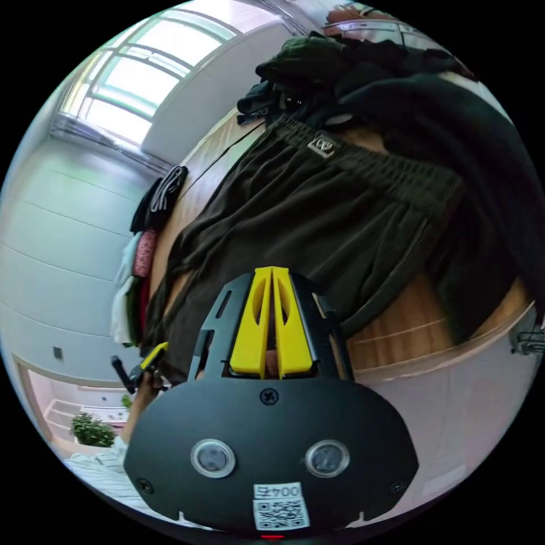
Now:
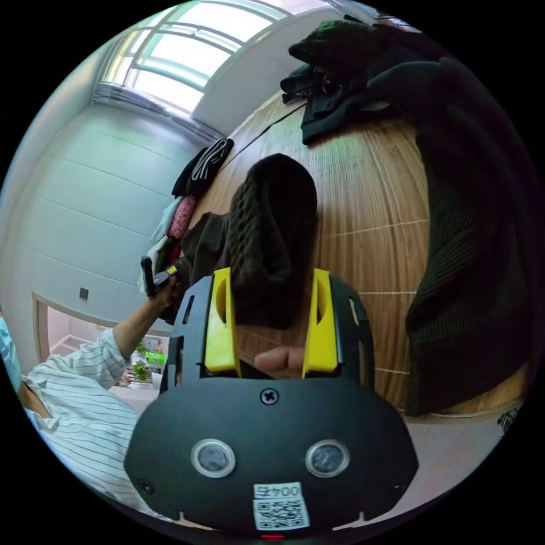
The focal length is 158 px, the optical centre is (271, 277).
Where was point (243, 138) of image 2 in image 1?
[199, 164]
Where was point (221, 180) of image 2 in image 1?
[183, 208]
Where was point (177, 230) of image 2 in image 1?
[142, 268]
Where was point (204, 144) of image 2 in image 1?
[155, 176]
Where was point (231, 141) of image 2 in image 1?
[185, 168]
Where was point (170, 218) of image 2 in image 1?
[133, 256]
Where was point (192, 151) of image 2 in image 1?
[144, 185]
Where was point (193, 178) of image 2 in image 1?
[153, 210]
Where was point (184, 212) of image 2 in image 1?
[146, 248]
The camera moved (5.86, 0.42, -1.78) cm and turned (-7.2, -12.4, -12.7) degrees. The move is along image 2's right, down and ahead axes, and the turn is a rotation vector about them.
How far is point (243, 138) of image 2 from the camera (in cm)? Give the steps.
Match in image 1: (199, 164)
Lens distortion: too large to triangulate
Depth by eye ≈ 66.8 cm
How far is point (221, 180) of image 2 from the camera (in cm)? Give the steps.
Match in image 1: (183, 208)
Lens distortion: too large to triangulate
Depth by eye ≈ 64.8 cm
